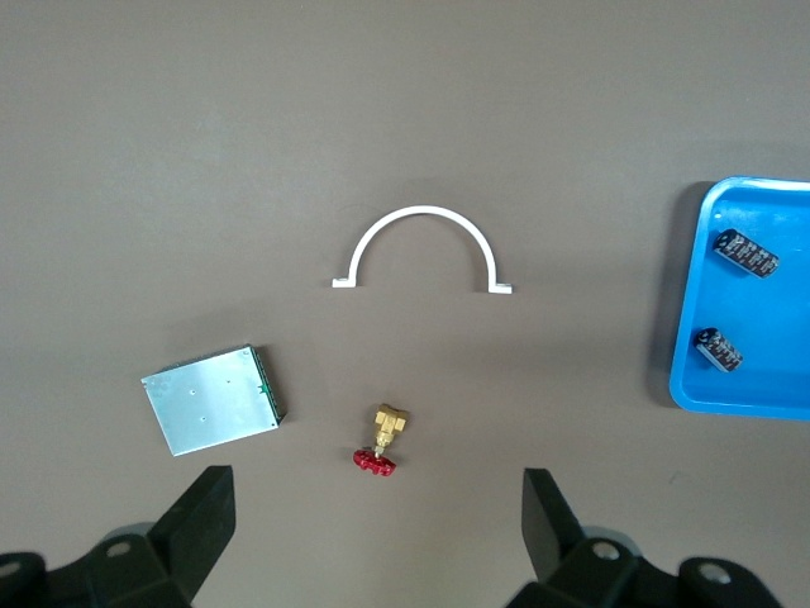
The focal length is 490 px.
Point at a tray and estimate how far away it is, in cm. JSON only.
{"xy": [761, 313], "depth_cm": 56.7}
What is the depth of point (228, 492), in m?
0.15
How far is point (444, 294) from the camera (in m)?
0.56
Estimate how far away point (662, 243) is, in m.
0.56
